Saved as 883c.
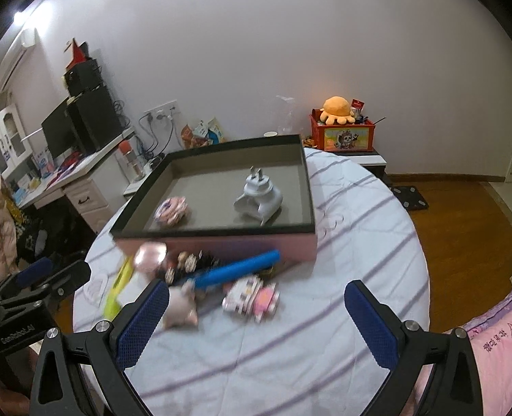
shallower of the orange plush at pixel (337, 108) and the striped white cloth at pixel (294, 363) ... the striped white cloth
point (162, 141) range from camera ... 127.4 centimetres
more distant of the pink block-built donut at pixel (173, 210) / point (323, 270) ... the pink block-built donut at pixel (173, 210)
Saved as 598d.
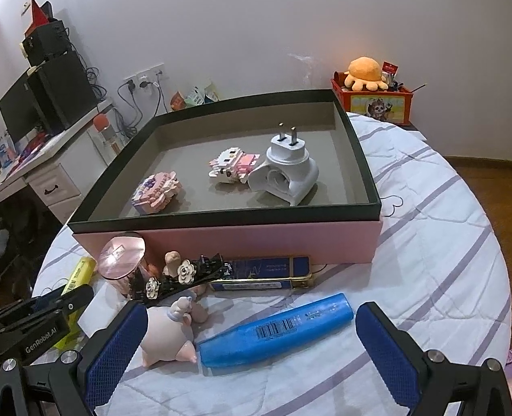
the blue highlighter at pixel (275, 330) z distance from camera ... 14.2 centimetres
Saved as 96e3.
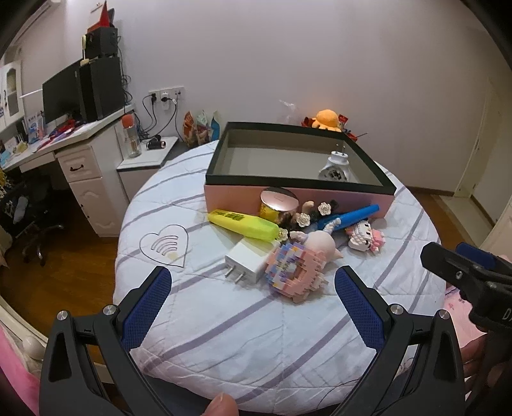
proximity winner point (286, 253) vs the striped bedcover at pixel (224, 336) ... the striped bedcover at pixel (224, 336)
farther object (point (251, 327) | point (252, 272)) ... point (252, 272)
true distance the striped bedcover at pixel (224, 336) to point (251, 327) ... 2.6 centimetres
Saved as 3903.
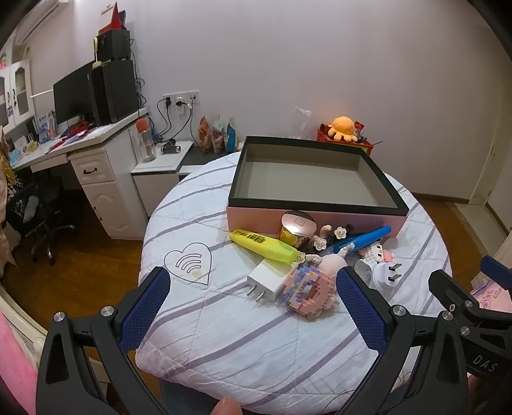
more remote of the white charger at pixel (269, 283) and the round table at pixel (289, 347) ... the white charger
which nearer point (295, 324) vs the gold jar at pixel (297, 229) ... point (295, 324)
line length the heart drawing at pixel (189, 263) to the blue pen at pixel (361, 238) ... 23.0 centimetres
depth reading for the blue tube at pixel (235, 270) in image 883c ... 20.6 centimetres
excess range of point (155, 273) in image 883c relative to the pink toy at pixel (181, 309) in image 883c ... 2.9 centimetres
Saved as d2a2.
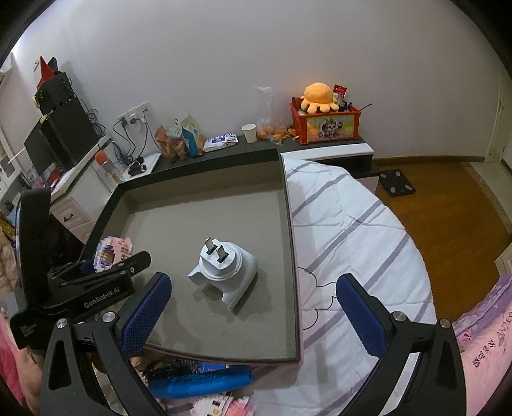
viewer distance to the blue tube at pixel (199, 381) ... 11.5 centimetres
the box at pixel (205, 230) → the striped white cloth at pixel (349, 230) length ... 17.9 centimetres
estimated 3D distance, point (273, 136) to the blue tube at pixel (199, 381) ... 103.4 centimetres
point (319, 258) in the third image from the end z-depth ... 18.0 centimetres
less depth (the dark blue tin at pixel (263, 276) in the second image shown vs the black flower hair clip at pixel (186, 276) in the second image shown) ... the black flower hair clip
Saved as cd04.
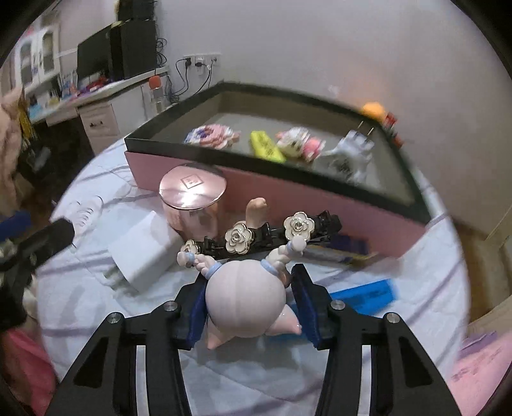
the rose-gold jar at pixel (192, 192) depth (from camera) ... 12.1 centimetres
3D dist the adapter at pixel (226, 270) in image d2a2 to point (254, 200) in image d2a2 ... 13.4 centimetres
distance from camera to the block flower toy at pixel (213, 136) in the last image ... 20.1 centimetres
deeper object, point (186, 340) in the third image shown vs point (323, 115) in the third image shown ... point (323, 115) in the third image shown
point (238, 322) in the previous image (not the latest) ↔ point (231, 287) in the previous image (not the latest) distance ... 4.0 centimetres
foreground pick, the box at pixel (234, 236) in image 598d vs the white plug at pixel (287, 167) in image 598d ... the box
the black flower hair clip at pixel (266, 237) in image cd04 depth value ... 10.1 centimetres
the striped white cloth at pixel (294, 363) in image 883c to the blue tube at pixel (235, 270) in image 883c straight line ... 11.0 centimetres
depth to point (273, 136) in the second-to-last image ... 96.9 centimetres
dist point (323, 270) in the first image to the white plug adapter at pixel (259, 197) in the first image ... 11.9 centimetres
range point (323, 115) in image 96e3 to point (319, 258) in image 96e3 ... 113.2 centimetres
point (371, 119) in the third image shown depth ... 118.1 centimetres
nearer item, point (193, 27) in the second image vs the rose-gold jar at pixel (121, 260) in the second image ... the rose-gold jar at pixel (121, 260) in the second image
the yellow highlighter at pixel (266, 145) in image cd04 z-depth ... 21.9 centimetres
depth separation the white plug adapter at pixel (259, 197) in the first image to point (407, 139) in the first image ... 88.4 centimetres
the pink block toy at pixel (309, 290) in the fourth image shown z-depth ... 19.3 centimetres
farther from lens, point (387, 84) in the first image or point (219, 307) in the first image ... point (387, 84) in the first image
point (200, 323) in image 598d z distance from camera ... 16.8 centimetres
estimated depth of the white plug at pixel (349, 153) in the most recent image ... 17.2 centimetres
